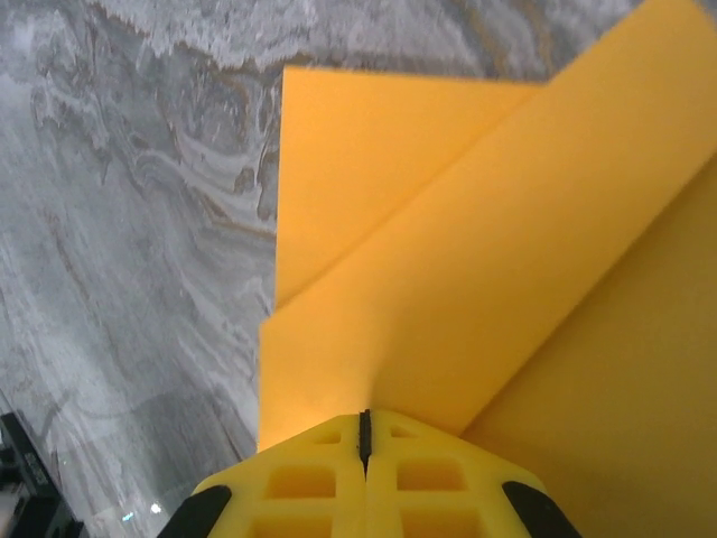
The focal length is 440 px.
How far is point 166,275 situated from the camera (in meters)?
0.160

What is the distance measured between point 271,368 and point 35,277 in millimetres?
254

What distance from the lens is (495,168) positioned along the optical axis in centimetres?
7.0

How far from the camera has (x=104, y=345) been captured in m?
0.216

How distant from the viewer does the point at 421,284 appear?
3.29 inches

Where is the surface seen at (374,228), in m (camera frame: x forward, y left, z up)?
(0.088, -0.003, 0.008)

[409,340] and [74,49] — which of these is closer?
[409,340]

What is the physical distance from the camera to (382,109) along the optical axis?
8.1 centimetres

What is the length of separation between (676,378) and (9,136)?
35.6 centimetres

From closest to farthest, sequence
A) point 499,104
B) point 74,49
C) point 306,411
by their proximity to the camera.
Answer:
point 499,104 < point 306,411 < point 74,49

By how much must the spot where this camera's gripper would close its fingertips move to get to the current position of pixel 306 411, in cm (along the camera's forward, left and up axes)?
(1.8, 1.5, -0.1)

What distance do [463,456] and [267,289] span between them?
70 mm

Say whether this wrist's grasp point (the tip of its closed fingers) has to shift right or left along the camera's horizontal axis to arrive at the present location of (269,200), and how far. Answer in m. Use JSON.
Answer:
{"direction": "left", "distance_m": 0.025}

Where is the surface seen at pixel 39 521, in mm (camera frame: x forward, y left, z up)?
(156, 115, -91)

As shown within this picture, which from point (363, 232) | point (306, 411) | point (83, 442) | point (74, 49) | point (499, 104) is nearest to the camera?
point (499, 104)

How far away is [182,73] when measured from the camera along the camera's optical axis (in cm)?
13.3

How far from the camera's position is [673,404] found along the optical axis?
6.3 cm

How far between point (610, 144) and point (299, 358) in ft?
0.265

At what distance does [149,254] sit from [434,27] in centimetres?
13.5

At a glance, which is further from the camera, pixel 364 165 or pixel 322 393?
pixel 322 393

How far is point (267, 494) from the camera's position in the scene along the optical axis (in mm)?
64

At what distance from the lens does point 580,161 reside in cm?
6.3

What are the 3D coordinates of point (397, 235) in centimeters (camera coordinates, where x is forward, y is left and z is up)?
(8.4, -0.7, 0.6)

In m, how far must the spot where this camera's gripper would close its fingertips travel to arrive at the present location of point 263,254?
0.055

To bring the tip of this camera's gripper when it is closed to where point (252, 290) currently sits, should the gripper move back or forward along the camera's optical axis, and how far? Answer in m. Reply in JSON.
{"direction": "forward", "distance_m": 0.032}

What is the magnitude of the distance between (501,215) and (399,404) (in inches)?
1.75
